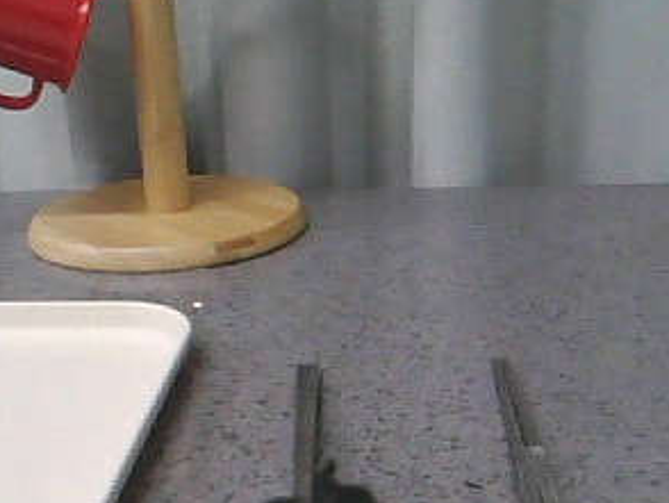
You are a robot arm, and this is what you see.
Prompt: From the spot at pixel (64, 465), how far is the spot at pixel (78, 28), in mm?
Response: 245 millimeters

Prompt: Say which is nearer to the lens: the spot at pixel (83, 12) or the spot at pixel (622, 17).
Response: the spot at pixel (83, 12)

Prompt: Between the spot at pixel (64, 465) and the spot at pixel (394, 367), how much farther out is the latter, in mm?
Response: 70 millimeters

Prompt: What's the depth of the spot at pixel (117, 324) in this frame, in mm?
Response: 458 millimeters

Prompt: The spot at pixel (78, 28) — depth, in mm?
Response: 528 millimeters

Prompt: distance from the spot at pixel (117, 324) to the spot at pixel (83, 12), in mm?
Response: 161 millimeters

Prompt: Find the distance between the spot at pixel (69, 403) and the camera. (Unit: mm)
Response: 402 millimeters

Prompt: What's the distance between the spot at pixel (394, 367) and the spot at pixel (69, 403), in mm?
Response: 123 millimeters

